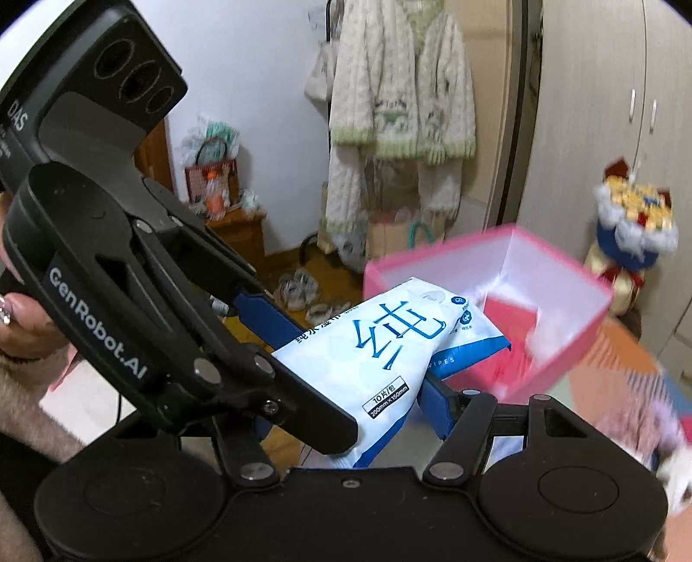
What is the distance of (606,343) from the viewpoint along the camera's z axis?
41.3 cm

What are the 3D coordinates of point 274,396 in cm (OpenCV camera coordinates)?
(-2.1, 2.5, 8.7)

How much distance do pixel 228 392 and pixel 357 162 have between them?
3.476ft

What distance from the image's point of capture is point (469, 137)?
3.263 ft

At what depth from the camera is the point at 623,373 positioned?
358 mm

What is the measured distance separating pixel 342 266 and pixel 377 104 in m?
1.018

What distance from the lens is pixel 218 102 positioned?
1104 millimetres

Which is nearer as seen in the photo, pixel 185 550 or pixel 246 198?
pixel 185 550

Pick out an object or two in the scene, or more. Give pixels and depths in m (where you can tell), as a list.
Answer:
- bouquet [631, 225]
- wipes pack [380, 346]: 0.140 m
- open pink box [562, 355]: 0.271 m

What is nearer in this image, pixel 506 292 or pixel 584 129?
pixel 506 292

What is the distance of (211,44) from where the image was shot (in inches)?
36.17

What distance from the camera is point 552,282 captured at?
419 mm

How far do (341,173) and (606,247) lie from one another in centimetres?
83.8

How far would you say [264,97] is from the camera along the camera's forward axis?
1.194 meters

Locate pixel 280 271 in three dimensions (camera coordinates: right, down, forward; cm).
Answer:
(-38.1, -19.2, 173.0)

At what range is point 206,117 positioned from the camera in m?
1.102

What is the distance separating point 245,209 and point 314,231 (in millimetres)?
649

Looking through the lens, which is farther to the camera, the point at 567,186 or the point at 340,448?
the point at 567,186
